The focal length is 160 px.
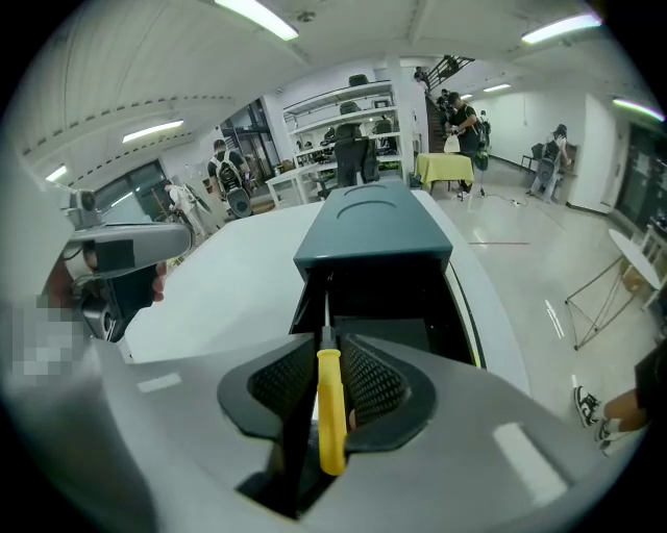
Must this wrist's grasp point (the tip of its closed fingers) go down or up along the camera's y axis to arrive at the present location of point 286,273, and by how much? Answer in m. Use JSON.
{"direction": "up", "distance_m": 0.030}

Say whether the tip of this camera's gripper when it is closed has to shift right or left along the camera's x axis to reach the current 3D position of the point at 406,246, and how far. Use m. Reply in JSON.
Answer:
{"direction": "right", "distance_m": 0.075}

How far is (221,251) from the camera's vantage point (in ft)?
1.398

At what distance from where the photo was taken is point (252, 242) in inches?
16.15

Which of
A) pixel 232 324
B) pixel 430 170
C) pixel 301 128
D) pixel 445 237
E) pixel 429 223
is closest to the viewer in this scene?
pixel 445 237

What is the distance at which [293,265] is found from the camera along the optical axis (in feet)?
0.927

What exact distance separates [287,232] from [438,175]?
7.642 feet

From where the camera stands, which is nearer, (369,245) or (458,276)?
(369,245)

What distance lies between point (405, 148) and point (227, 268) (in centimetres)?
327.8

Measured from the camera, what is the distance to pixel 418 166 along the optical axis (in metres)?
2.143

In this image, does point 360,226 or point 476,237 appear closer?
point 360,226

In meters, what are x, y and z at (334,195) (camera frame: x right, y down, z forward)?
(0.005, -0.130, 0.300)

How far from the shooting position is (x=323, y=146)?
245.4 centimetres

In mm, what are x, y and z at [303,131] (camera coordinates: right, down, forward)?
(-528, -2470, 2493)

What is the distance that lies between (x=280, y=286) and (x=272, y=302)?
0.032m

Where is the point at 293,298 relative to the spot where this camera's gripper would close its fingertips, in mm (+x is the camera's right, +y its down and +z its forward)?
(-48, 2, 115)

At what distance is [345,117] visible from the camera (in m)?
2.046

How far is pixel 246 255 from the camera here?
0.359 metres

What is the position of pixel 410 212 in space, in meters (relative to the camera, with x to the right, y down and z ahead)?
(0.097, -0.059, 0.179)

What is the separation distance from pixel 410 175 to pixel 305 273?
3.285m

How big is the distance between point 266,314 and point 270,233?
0.886 feet

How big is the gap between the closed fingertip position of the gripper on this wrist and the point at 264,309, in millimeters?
145

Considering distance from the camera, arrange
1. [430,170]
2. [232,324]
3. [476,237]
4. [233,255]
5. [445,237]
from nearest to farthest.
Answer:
[445,237]
[232,324]
[233,255]
[476,237]
[430,170]

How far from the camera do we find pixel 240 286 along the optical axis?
0.272 metres

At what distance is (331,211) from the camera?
0.232 metres

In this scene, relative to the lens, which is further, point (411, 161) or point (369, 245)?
point (411, 161)

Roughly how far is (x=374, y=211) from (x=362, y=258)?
9.3 cm
